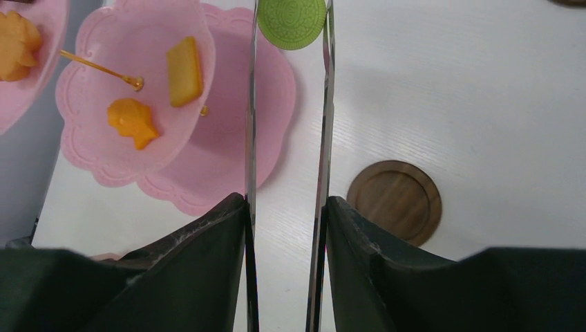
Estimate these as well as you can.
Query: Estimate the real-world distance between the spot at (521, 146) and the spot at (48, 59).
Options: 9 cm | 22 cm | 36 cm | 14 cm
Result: 36 cm
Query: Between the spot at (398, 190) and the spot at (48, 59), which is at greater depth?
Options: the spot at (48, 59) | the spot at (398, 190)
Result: the spot at (398, 190)
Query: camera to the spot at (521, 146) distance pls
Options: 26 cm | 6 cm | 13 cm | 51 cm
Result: 26 cm
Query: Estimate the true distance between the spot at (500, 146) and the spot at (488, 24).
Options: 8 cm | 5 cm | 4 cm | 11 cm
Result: 11 cm
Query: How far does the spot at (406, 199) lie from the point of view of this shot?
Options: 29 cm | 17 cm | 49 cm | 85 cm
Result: 29 cm
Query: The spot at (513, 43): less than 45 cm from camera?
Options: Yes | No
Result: Yes
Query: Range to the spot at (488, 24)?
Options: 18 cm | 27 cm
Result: 27 cm
